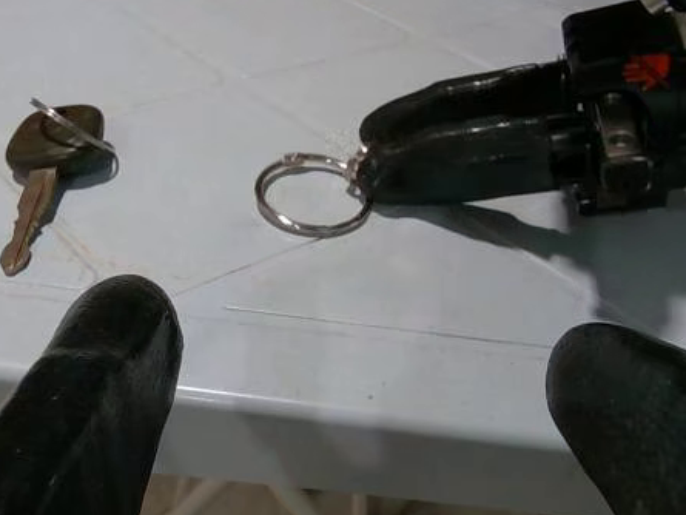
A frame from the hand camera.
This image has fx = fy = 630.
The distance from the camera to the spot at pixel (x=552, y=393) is 0.11 m.
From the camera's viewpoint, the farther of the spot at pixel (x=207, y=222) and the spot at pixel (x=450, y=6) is the spot at pixel (x=450, y=6).
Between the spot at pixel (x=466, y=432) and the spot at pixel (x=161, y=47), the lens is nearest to the spot at pixel (x=466, y=432).
